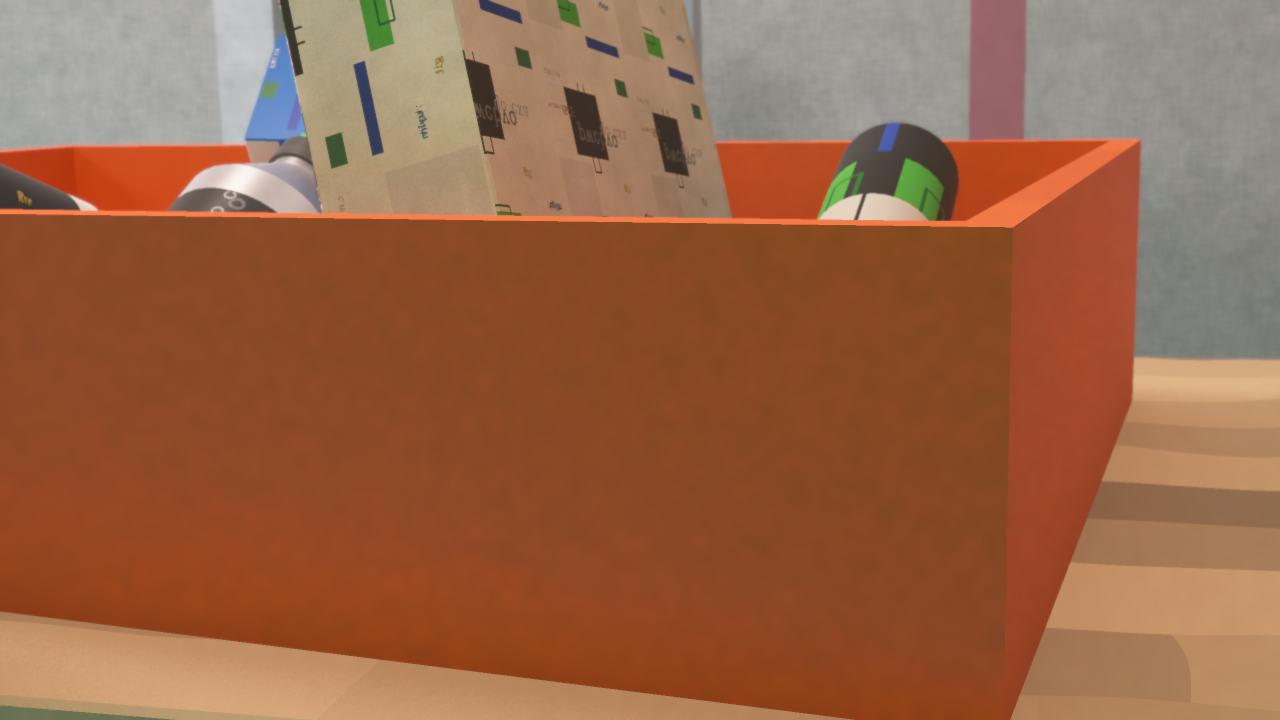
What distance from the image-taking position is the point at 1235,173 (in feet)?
12.021

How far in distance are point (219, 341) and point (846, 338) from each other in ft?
0.572

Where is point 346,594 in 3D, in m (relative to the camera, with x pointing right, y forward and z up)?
(-0.080, 0.433, -0.064)

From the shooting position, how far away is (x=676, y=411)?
38.8 cm

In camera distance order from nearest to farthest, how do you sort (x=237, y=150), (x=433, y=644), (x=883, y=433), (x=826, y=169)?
(x=883, y=433) → (x=433, y=644) → (x=826, y=169) → (x=237, y=150)

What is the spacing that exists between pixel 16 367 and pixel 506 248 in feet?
0.535

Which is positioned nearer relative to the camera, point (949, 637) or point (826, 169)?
point (949, 637)

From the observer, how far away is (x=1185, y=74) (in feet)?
11.947

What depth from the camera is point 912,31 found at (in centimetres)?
371.5

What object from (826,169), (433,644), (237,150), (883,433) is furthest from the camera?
(237,150)

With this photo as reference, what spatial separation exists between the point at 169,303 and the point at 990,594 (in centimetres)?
23.2

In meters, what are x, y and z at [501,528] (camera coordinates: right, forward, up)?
(-0.036, 0.412, -0.044)

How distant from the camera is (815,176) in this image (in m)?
0.763

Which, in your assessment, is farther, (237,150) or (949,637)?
(237,150)

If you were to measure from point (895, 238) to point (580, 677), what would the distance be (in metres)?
0.141

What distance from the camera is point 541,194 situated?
497mm

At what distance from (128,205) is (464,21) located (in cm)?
49.8

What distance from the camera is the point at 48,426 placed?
46.0 cm

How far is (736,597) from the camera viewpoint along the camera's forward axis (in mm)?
391

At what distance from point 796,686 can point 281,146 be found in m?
0.409

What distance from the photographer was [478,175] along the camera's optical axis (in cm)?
47.0

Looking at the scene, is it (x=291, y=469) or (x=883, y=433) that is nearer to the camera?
(x=883, y=433)

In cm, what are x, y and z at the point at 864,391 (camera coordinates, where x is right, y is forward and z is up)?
(5.2, 37.0, -0.7)
